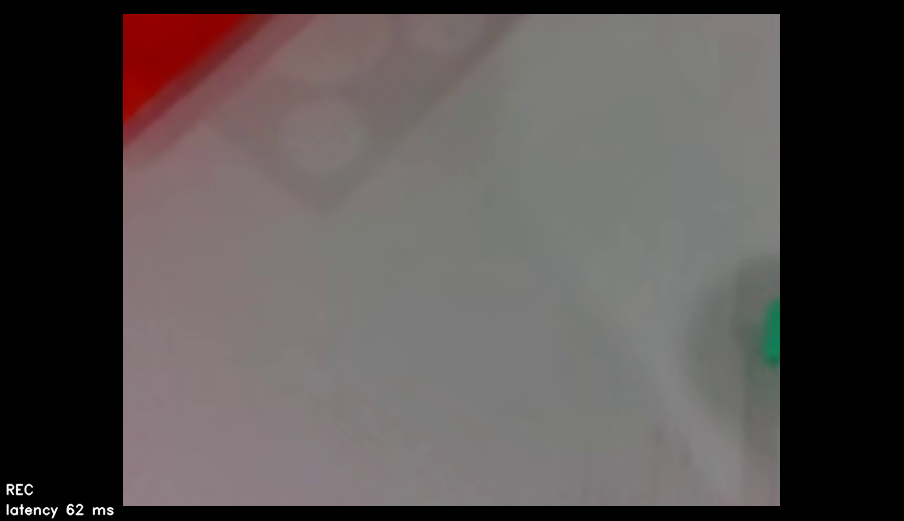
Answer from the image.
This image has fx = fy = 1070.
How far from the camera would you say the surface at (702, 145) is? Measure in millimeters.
236 millimetres
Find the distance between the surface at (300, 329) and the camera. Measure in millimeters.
223 millimetres
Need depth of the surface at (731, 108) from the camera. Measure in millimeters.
239 millimetres
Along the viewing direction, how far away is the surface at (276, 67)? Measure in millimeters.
242 millimetres
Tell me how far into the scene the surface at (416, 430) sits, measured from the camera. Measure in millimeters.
216 millimetres
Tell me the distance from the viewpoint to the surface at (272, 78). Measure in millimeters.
241 millimetres
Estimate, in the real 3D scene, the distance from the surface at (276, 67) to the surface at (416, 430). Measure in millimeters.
87 millimetres
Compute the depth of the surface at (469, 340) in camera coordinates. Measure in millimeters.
222 millimetres
